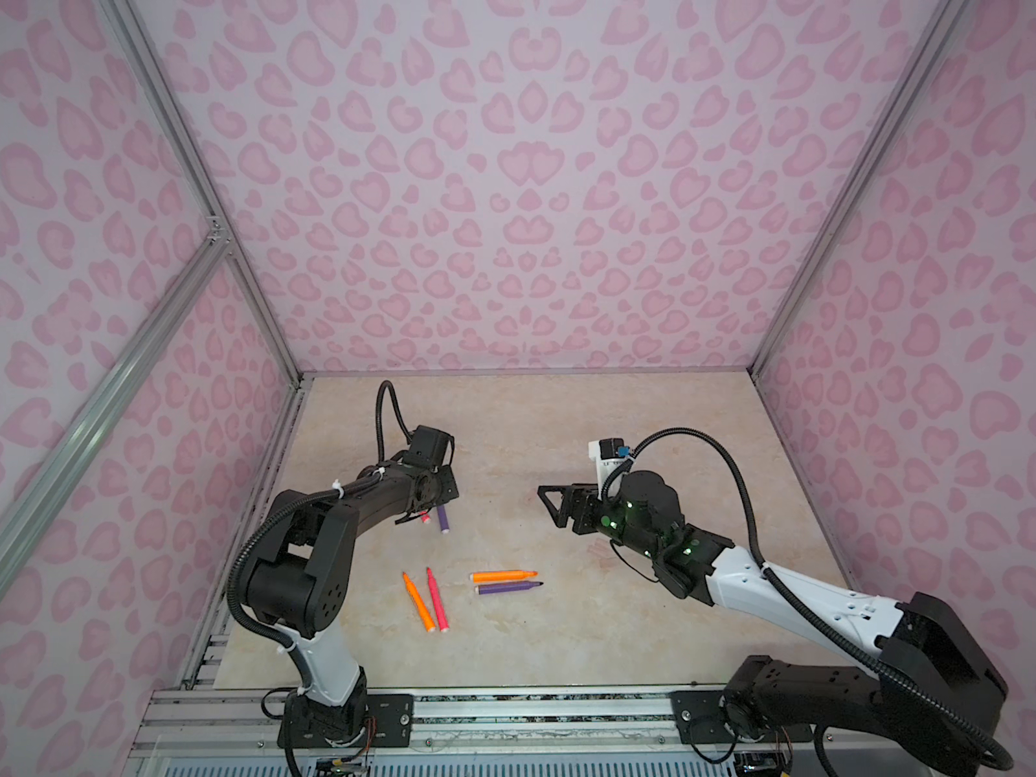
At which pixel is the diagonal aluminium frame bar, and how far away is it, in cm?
(155, 328), 75.2 cm
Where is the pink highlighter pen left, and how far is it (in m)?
(434, 591), 0.874 m
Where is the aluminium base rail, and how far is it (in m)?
(615, 721), 0.757 m
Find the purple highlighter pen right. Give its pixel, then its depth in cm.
(484, 588), 87.8 cm
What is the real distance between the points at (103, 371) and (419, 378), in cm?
64.9
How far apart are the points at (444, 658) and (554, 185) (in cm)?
87.1
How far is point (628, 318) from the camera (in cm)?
114.9
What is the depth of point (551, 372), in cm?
123.9
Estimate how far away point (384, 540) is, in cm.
94.1
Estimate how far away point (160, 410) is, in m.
0.806
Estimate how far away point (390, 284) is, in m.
1.072
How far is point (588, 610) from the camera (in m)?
0.859
